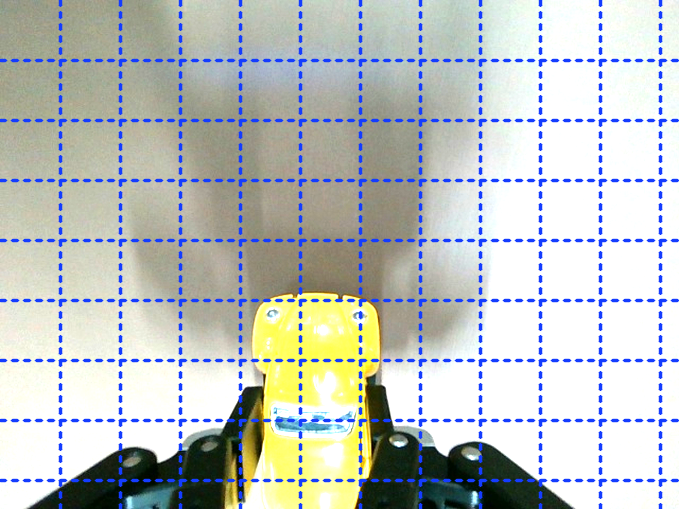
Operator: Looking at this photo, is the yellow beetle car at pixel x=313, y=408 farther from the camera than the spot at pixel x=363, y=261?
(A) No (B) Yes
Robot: A
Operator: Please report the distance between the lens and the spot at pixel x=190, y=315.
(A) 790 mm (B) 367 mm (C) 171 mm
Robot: C
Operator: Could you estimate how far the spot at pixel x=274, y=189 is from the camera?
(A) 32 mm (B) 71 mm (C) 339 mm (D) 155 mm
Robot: D
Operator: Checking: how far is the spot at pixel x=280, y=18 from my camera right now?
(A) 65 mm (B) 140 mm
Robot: B
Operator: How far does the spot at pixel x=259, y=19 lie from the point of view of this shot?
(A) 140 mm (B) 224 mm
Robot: A
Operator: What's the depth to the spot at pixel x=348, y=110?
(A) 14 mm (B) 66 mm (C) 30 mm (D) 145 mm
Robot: D
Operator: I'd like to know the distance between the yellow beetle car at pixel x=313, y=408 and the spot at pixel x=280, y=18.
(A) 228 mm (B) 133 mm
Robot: B
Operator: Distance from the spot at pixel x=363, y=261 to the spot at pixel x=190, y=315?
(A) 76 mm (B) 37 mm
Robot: A
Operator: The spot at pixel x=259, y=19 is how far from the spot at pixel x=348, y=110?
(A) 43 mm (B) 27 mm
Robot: A
